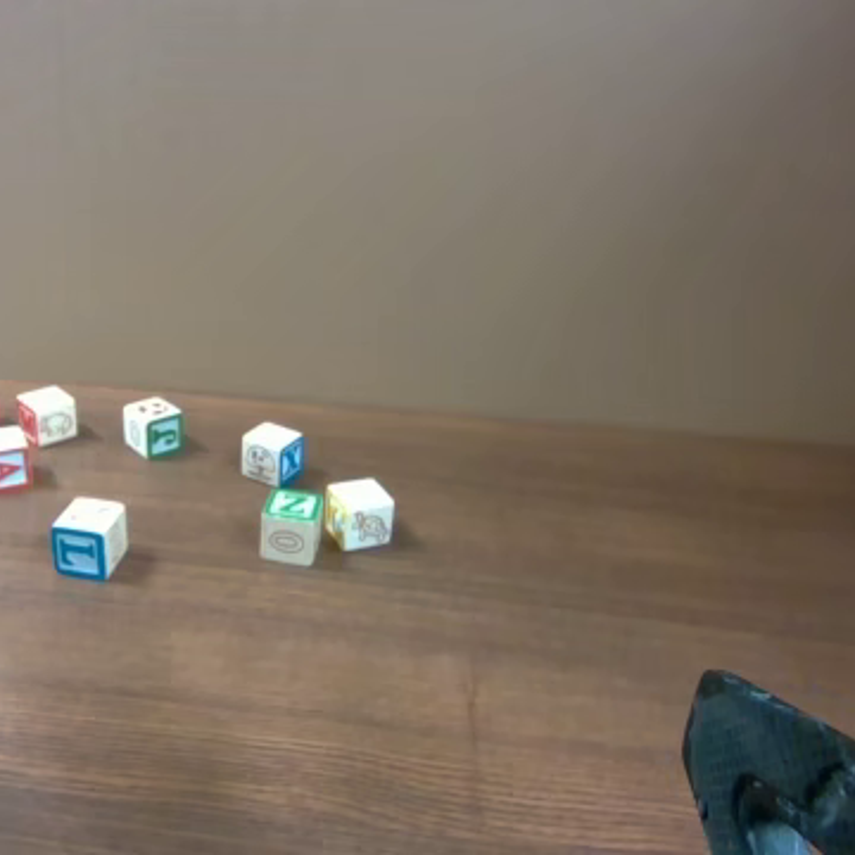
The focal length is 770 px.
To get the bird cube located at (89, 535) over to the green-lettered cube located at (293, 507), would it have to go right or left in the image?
right

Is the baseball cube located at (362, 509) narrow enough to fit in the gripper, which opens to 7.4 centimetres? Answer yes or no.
Yes.

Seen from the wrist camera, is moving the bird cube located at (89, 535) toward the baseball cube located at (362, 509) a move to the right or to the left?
right

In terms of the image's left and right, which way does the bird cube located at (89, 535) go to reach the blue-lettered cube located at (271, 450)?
right

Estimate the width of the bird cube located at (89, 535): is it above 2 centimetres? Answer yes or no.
Yes.

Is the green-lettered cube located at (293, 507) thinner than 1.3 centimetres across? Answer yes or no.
No.

